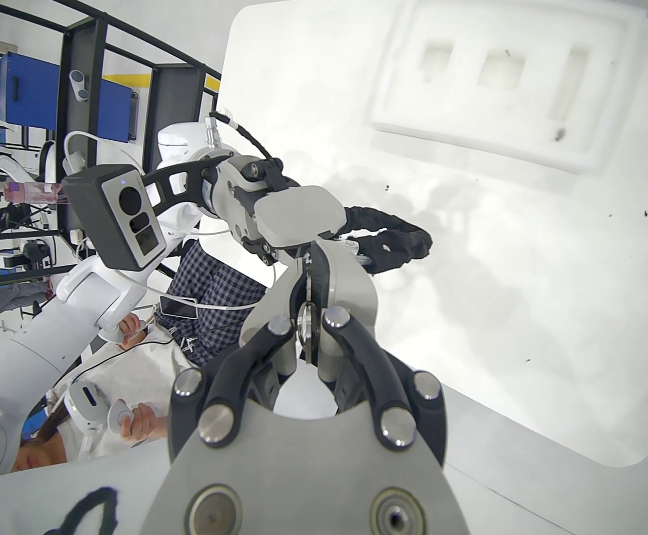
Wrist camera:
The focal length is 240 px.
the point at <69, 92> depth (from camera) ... 75.6 cm.
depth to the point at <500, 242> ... 35.1 cm.
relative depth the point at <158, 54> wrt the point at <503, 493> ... 61.2 cm.
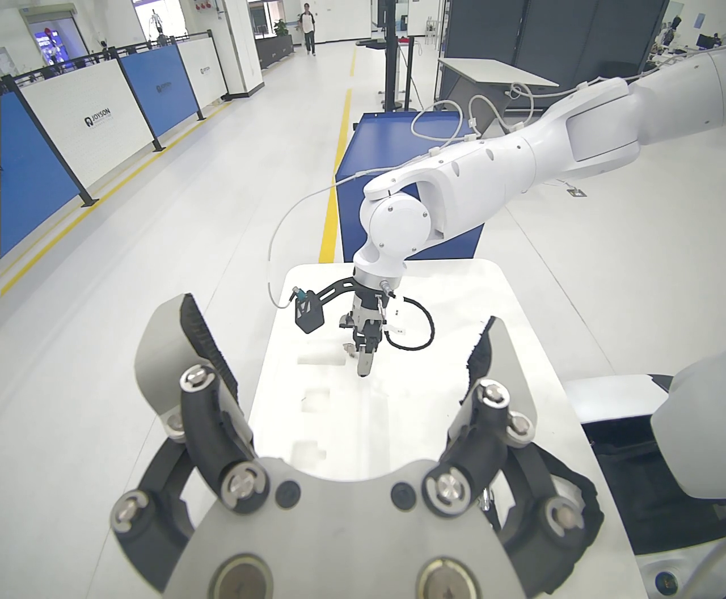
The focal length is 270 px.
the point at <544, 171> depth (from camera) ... 31.7 cm.
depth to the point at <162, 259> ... 188.4 cm.
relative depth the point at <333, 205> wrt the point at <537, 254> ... 52.4 cm.
